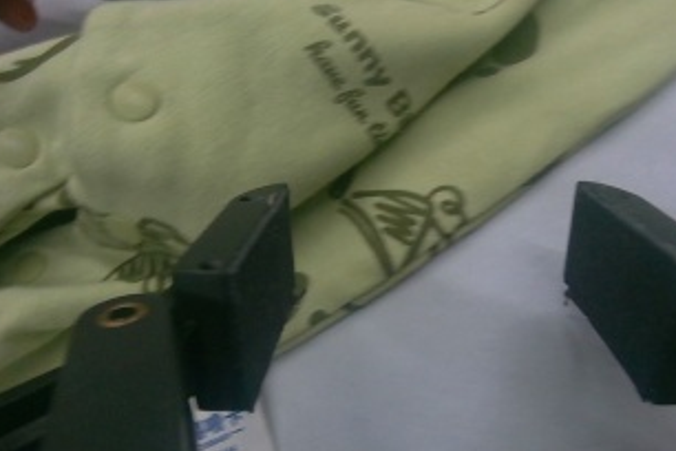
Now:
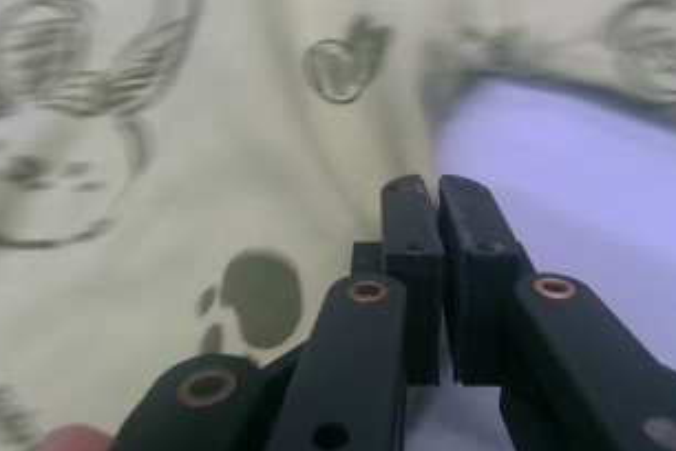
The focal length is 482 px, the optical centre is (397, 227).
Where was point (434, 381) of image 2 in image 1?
on the gripper
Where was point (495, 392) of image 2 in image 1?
on the gripper
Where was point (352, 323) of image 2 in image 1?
on the gripper
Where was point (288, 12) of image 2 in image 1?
out of view
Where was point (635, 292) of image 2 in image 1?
out of view
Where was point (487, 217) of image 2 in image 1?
on the gripper
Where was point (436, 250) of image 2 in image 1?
on the gripper
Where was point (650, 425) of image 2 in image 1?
on the gripper
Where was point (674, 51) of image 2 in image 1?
out of view
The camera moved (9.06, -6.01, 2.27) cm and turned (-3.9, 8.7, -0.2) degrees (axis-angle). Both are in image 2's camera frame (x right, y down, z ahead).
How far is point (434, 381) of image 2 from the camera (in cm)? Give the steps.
Same point in image 1: it moves with the camera, so can't triangulate
Depth ≈ 8.4 cm
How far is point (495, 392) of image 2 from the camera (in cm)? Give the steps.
Same point in image 1: it moves with the camera, so can't triangulate
Depth ≈ 8.6 cm
